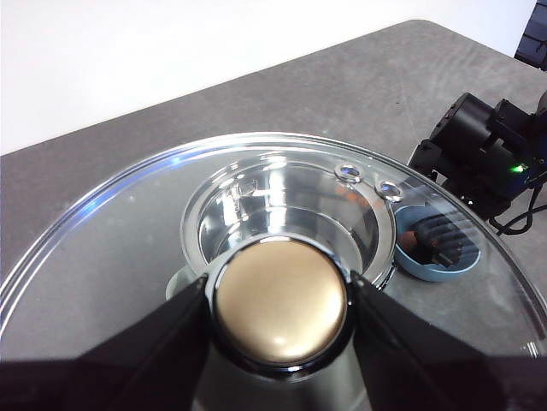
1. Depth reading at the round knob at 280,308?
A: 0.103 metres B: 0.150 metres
A
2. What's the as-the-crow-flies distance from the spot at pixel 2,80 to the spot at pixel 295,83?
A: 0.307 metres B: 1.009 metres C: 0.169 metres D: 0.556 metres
D
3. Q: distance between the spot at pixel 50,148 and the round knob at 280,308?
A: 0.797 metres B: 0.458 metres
A
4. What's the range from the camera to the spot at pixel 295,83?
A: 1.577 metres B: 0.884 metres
B
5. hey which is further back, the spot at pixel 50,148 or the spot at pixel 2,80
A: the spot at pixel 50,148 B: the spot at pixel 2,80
A
